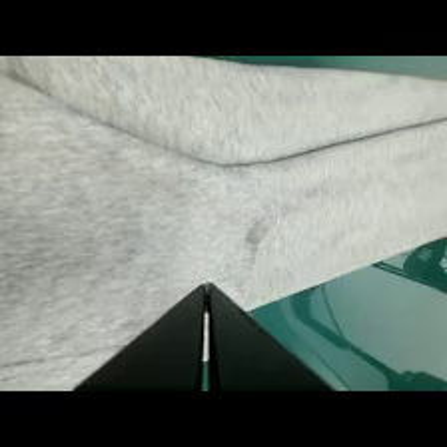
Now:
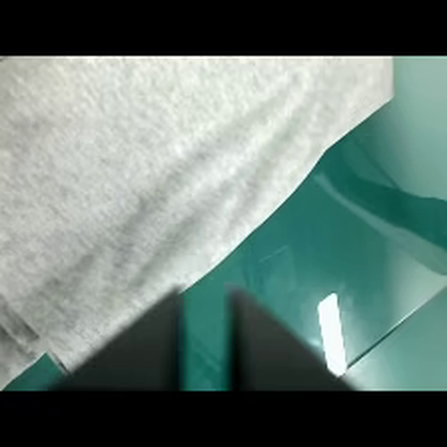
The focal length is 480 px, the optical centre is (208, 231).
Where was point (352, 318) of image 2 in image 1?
out of view
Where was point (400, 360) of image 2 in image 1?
out of view
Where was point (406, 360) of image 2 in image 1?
out of view
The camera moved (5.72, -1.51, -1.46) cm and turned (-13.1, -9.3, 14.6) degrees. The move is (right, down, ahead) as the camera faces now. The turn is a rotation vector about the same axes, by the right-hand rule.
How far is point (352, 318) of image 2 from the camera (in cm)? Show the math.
Match in image 1: out of view, so can't triangulate
Depth ~ 44.1 cm
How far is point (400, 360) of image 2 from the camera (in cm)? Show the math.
Match in image 1: out of view, so can't triangulate
Depth ~ 49.4 cm
